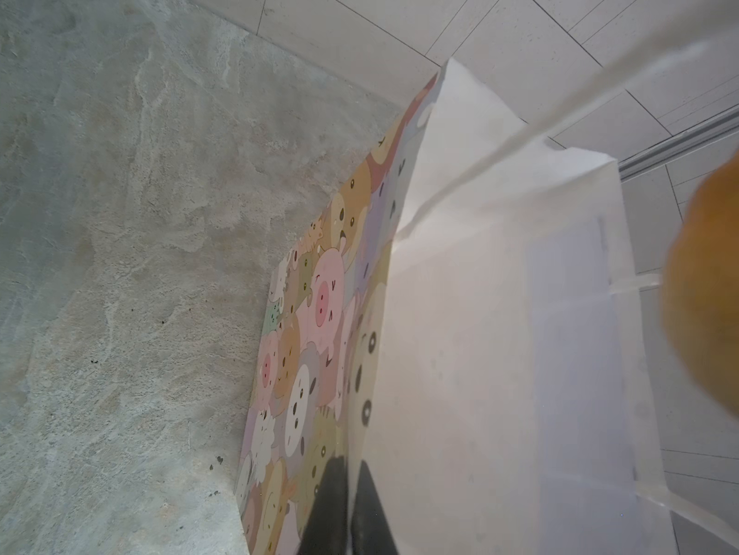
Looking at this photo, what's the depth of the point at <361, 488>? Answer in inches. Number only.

2.9

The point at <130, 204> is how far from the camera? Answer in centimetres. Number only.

28.0

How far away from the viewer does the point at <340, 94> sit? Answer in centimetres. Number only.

48.3

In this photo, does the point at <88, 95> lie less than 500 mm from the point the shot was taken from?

Yes.

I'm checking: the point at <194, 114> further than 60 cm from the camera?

No.

